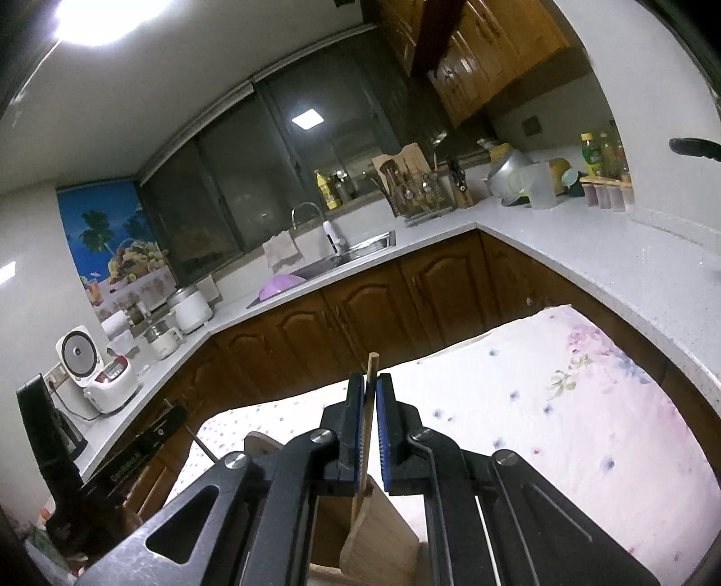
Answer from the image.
Which is closer to the camera if you compare the point at [359, 543] and the point at [400, 198]? Tell me briefly.
=> The closer one is the point at [359, 543].
What distance is there between the point at [400, 198] and the point at [281, 339]? Tell me briefly.
=> It's about 93 cm.
Which is further into the scene, the point at [305, 203] or the point at [281, 339]? Tell me briefly.
=> I think the point at [305, 203].
